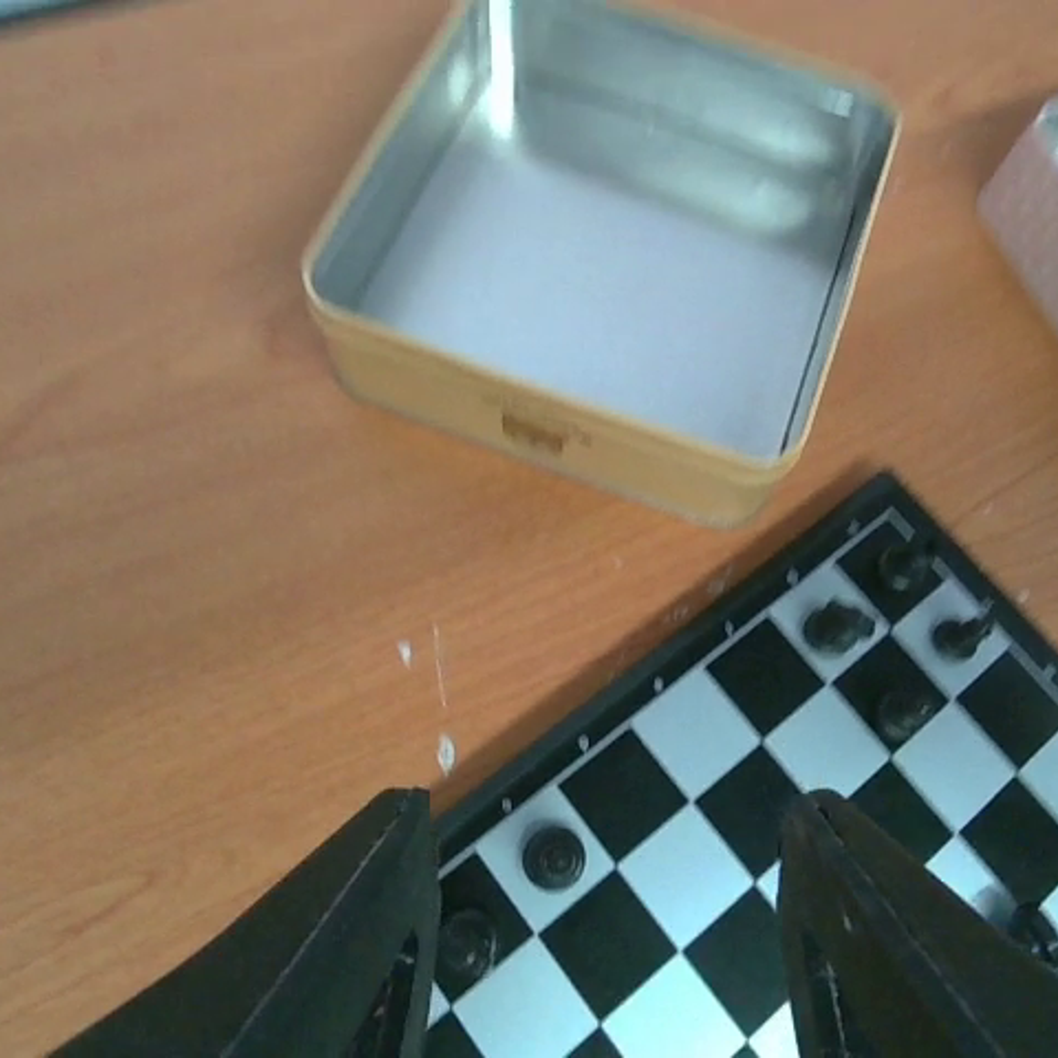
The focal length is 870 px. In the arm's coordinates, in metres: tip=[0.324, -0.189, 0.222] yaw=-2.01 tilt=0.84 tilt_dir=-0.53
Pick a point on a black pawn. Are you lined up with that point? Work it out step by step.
Black pawn: at (554, 854)
Going straight down, the gripper lands at: (551, 883)
Offset right in the image ~ 0.002 m
Offset up in the image ~ 0.008 m
Image right, in the arm's axes = (cos(yaw), sin(yaw)) = (cos(-2.01), sin(-2.01)) = (-0.425, -0.905)
Image up, in the arm's axes = (-sin(yaw), cos(yaw)) = (0.905, -0.425)
Move = offset right * image right + offset up * image up = 0.002 * (-0.425, -0.905) + 0.008 * (0.905, -0.425) = (0.006, -0.005) m
Goal = tip + move = (0.324, -0.189) + (0.006, -0.005) = (0.330, -0.194) m
Length of the move = sqrt(0.006**2 + (-0.005)**2) = 0.008 m
Lined up (within 0.02 m)? 0.008 < 0.02, so yes
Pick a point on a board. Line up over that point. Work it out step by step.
Board: at (1026, 794)
Going straight down, the gripper lands at: (551, 883)
Offset right in the image ~ 0.161 m
Offset up in the image ~ 0.027 m
Image right, in the arm's axes = (cos(yaw), sin(yaw)) = (cos(-2.01), sin(-2.01)) = (-0.425, -0.905)
Image up, in the arm's axes = (-sin(yaw), cos(yaw)) = (0.905, -0.425)
Move = offset right * image right + offset up * image up = 0.161 * (-0.425, -0.905) + 0.027 * (0.905, -0.425) = (-0.044, -0.157) m
Goal = tip + move = (0.324, -0.189) + (-0.044, -0.157) = (0.280, -0.346) m
Length of the move = sqrt((-0.044)**2 + (-0.157)**2) = 0.163 m
Already lined up (within 0.02 m)? 0.163 >= 0.02, so no
